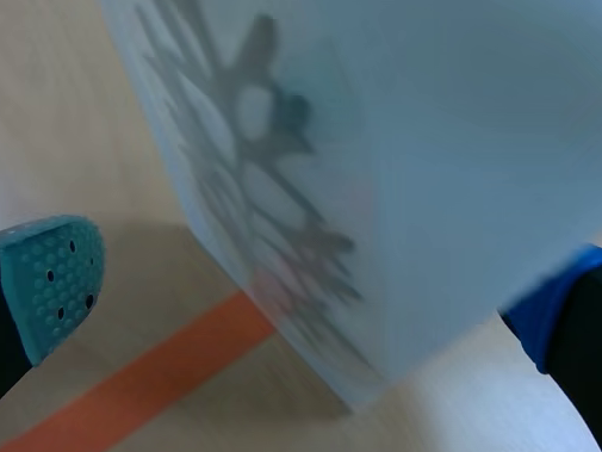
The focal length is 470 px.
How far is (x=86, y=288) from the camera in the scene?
0.361 ft

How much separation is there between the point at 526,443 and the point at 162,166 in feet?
0.56

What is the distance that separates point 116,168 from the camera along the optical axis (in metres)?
0.20

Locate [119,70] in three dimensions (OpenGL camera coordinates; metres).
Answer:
(-0.086, 0.074, -0.228)

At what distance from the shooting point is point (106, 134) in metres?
0.21

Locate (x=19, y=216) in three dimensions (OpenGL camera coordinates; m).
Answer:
(-0.111, 0.004, -0.192)

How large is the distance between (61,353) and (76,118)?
106 mm

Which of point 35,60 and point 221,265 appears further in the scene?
point 35,60

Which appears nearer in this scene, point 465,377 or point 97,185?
point 465,377

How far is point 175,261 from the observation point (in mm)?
181

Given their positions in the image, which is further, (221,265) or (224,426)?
(221,265)

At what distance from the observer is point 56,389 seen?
0.16 m

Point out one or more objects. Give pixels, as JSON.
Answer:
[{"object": "card", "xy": [366, 122]}]

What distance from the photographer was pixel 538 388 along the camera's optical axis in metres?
0.15

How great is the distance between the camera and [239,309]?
0.562ft

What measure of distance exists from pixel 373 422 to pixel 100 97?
18.3cm

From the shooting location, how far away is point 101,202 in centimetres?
19.4

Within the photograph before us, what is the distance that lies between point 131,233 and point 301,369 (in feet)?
0.28
